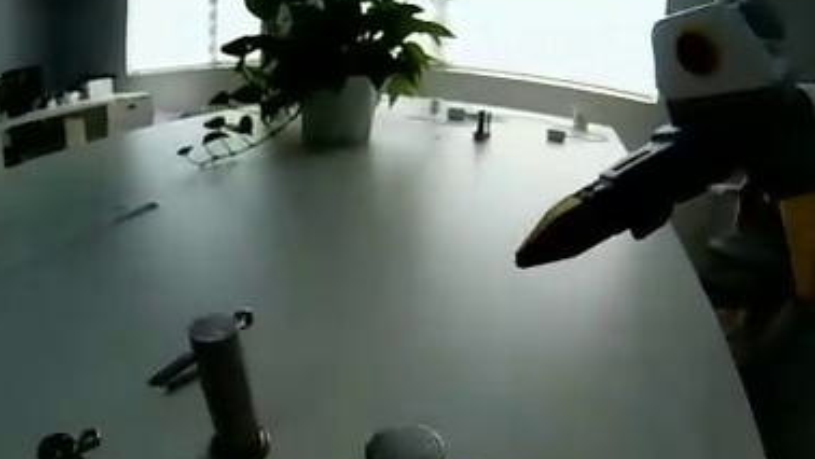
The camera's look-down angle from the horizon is 21°.
